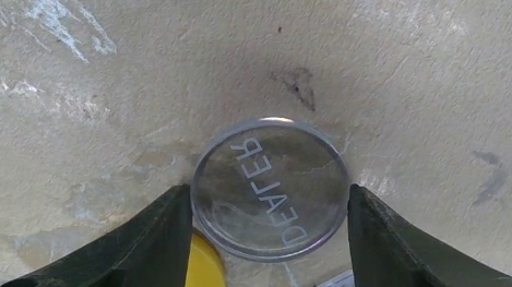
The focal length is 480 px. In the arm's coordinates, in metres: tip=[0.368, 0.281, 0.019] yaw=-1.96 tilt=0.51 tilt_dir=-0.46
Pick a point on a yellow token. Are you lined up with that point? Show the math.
Yellow token: at (205, 279)
Where the gripper would land: (267, 215)
Error right in the image ≈ -0.021 m
Error up in the image ≈ -0.023 m
Image right, in the arm's axes = (cos(yaw), sin(yaw)) = (cos(-1.96), sin(-1.96)) = (-0.379, -0.925)
Image up, in the arm's axes = (-sin(yaw), cos(yaw)) = (0.925, -0.379)
Move = error right × image right + error up × image up = -0.021 × (-0.379, -0.925) + (-0.023) × (0.925, -0.379) = (-0.013, 0.028) m
Goal = tip + move = (0.368, 0.281) + (-0.013, 0.028) = (0.355, 0.309) m
Length of the move = √((-0.013)² + 0.028²) = 0.031 m
Lined up (within 0.02 m)? 0.031 ≥ 0.02, so no
